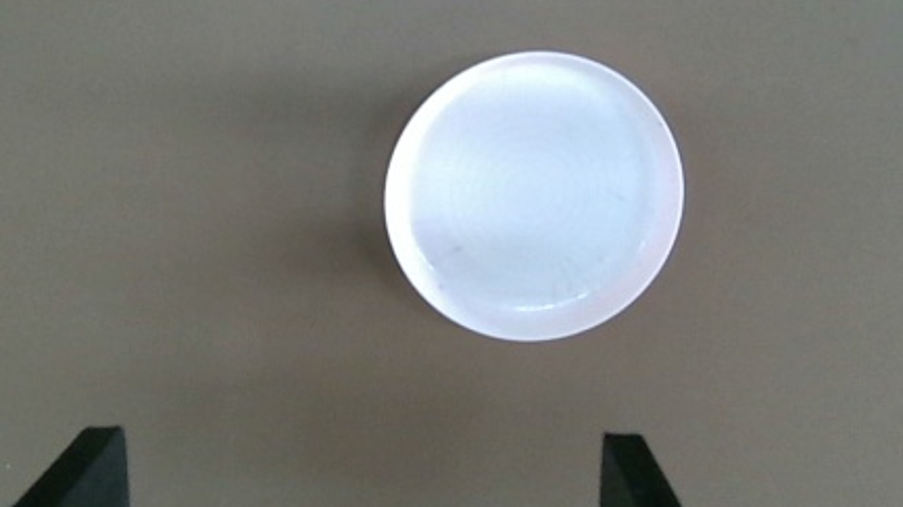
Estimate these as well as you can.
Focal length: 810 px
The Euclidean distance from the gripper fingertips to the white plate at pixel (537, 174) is 35 cm.
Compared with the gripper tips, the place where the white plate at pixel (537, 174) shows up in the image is higher.
